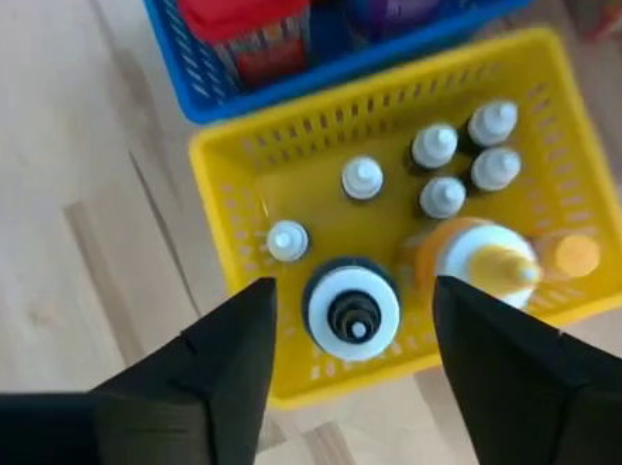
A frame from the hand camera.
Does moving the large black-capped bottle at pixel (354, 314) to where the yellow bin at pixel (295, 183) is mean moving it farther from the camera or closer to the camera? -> farther
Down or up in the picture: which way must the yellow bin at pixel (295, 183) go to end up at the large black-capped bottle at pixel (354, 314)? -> down
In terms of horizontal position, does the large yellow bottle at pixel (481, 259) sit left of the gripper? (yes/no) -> No
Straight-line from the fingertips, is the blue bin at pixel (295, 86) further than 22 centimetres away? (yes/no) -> No
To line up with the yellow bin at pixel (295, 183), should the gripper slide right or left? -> left
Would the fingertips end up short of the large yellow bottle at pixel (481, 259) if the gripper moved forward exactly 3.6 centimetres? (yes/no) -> No
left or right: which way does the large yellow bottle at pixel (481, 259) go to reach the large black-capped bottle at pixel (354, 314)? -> left
